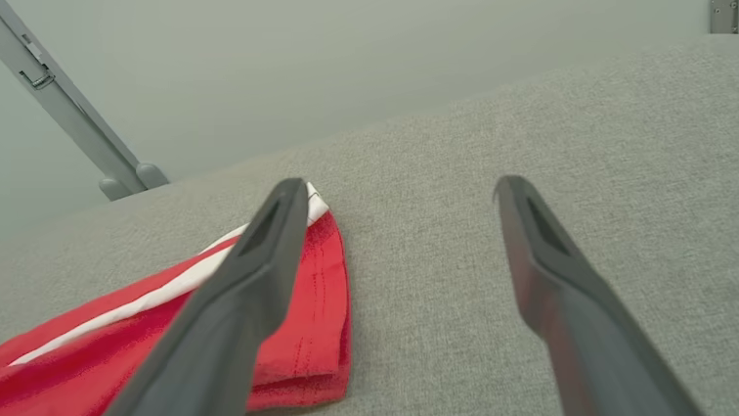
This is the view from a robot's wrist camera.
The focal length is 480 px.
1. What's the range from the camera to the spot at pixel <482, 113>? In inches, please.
around 13.5 in
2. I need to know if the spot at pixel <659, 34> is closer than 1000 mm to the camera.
yep
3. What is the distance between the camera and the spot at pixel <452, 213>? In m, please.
around 0.273 m
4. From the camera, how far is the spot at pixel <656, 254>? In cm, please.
around 21.2 cm
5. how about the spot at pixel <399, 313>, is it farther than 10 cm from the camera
yep
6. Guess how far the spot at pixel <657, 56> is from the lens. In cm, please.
around 32.7 cm
